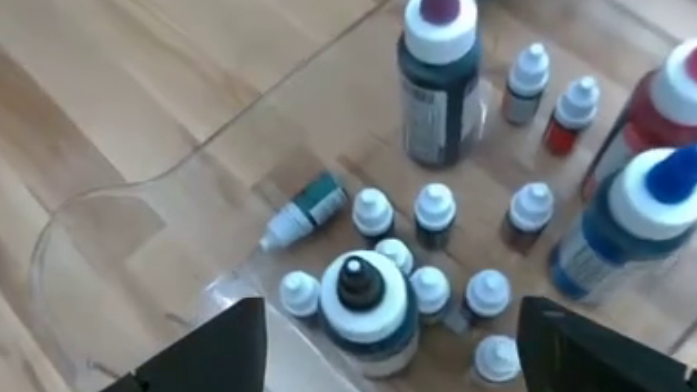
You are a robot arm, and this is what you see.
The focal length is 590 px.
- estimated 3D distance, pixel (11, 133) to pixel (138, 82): 8.1 centimetres
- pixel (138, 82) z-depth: 35.4 centimetres
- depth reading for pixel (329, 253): 29.6 centimetres
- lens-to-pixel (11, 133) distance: 34.8 centimetres
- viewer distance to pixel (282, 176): 31.7 centimetres
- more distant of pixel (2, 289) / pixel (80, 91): pixel (80, 91)
